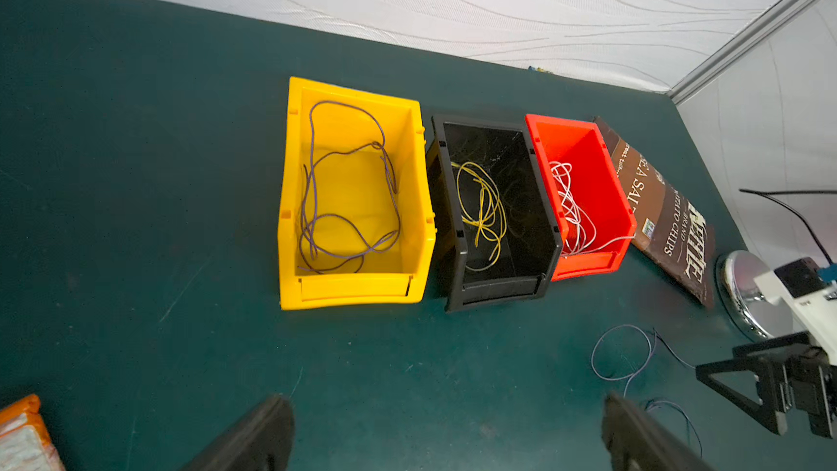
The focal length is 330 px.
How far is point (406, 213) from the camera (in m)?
0.33
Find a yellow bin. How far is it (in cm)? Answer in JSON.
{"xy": [353, 195], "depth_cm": 34.5}
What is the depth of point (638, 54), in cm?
62.4
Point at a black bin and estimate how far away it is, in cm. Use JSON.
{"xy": [495, 145], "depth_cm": 38.8}
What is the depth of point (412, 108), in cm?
32.1
